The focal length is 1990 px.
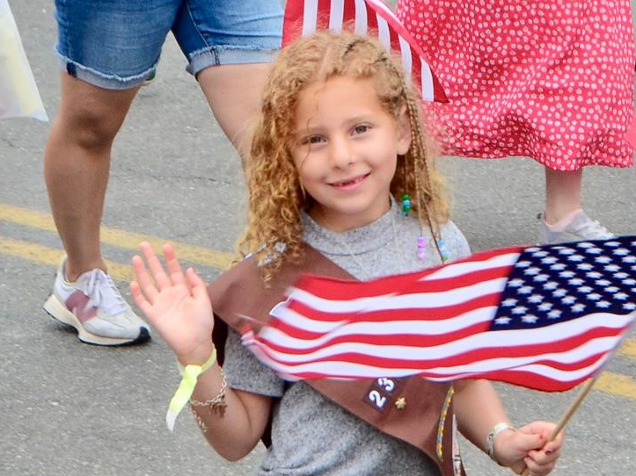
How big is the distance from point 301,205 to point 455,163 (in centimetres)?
406

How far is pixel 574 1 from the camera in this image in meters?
5.63

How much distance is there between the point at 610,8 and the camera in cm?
569

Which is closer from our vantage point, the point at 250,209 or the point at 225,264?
the point at 250,209

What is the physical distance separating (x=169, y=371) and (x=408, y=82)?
7.82 ft

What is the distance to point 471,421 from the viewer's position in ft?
9.38

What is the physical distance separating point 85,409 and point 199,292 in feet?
7.74

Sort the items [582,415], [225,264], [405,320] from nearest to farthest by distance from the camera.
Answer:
1. [405,320]
2. [582,415]
3. [225,264]

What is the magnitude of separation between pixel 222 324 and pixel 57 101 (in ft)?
17.3

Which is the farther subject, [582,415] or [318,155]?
[582,415]

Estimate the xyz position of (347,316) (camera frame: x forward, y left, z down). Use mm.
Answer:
(2677, -40, 106)

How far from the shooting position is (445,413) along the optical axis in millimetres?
2778

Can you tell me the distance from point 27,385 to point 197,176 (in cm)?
187

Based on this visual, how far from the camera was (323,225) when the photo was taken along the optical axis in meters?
2.84

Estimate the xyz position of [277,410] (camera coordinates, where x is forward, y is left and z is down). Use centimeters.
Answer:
(281, 6, 24)

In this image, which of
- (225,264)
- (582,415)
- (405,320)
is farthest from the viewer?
(225,264)

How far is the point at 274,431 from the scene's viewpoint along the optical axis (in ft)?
9.19

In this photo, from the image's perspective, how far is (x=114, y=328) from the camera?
5327 mm

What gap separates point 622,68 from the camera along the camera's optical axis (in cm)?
571

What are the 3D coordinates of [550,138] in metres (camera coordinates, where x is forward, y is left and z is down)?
(5.66, -0.66, -0.28)

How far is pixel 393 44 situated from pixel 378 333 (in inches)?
51.4

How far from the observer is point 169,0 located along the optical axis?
16.1 feet

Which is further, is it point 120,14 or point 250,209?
point 120,14
